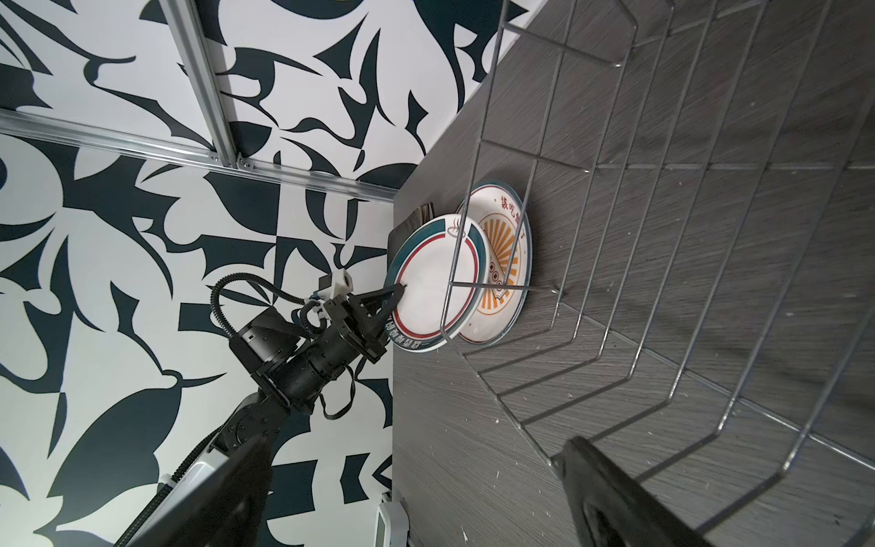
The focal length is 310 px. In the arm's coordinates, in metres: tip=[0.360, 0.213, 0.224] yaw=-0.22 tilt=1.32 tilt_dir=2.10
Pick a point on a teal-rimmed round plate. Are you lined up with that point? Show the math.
Teal-rimmed round plate: at (430, 284)
Going straight down, the gripper lands at: (773, 421)
Error right in the picture ≈ -0.279 m
Error up in the picture ≈ 0.147 m
Picture right, in the arm's axes = (cos(yaw), sin(yaw)) = (cos(-0.22), sin(-0.22)) = (0.976, -0.218)
Picture up, in the arm's axes = (-sin(yaw), cos(yaw)) = (0.218, 0.976)
Move = error right × picture right + error up × picture up = -0.279 × (0.976, -0.218) + 0.147 × (0.218, 0.976) = (-0.240, 0.204) m
Goal = tip + move = (0.360, 0.213) + (-0.240, 0.204) = (0.120, 0.417) m
Distance to move = √((-0.240)² + 0.204²) = 0.315 m
Lined up (within 0.02 m)? 0.315 ≥ 0.02, so no
